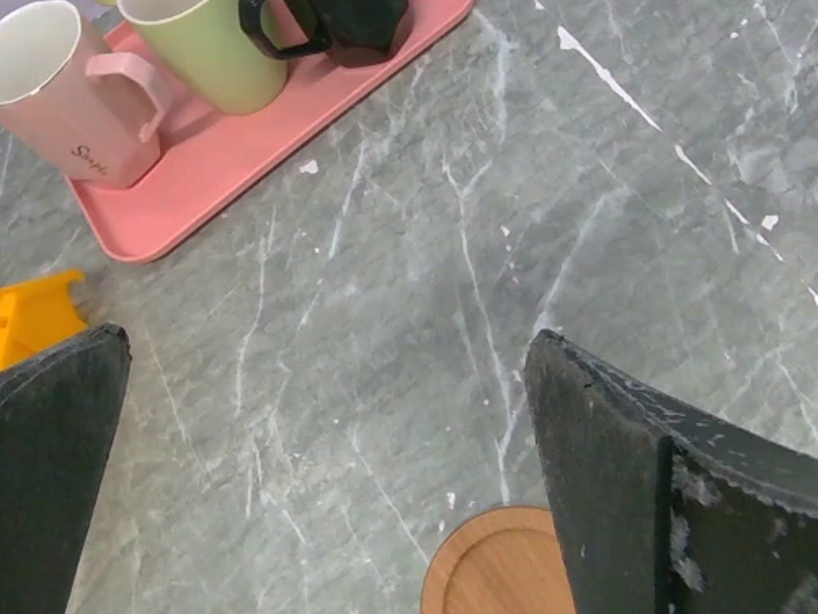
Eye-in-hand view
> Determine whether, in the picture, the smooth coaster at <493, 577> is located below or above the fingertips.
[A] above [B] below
[B]
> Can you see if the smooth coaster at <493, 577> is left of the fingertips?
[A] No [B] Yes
[A]
